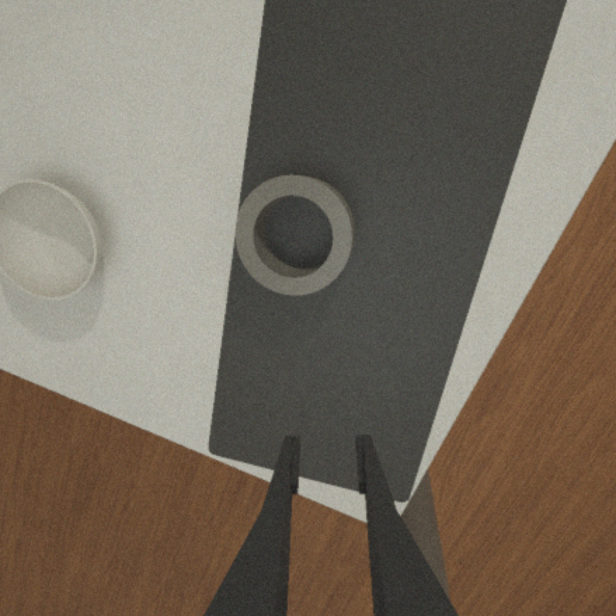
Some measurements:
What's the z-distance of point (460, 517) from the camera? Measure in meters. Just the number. 1.28
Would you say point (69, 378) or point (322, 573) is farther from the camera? point (322, 573)
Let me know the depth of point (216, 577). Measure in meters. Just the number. 1.50
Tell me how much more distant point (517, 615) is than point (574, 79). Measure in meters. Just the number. 0.97
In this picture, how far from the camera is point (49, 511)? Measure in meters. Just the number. 1.54
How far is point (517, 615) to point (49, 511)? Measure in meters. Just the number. 1.63
